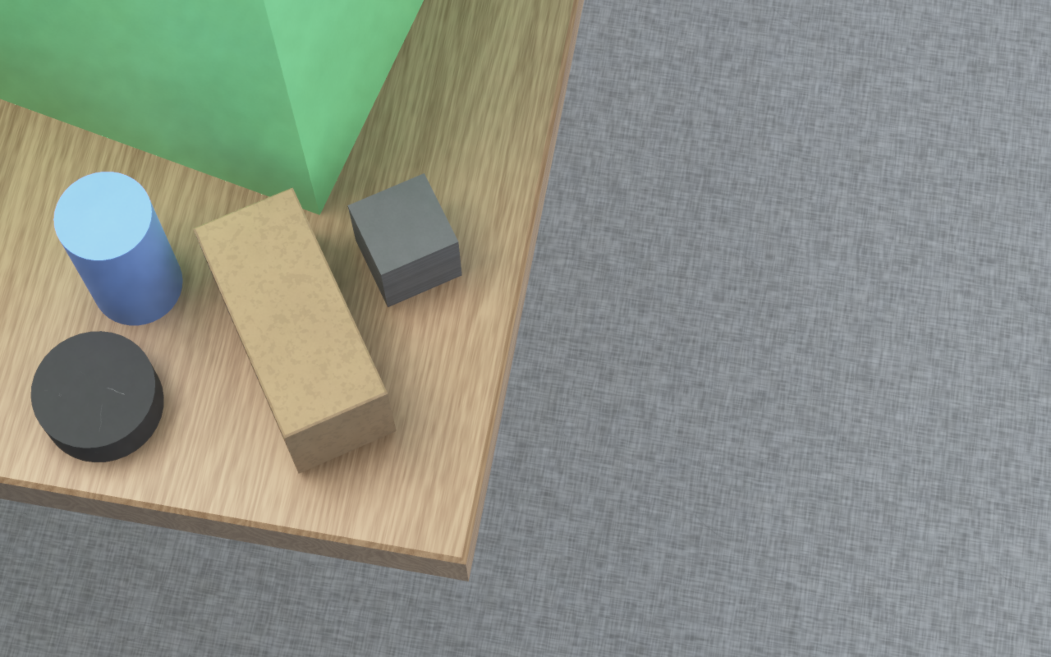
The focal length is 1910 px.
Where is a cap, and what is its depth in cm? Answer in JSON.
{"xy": [97, 397], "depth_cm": 74.1}
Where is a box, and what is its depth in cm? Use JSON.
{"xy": [296, 330], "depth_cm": 72.2}
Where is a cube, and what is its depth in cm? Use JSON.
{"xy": [406, 240], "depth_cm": 74.9}
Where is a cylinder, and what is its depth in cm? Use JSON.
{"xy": [119, 247], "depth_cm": 71.4}
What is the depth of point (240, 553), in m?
1.408
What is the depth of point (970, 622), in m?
1.382
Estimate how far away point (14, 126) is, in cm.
80.7
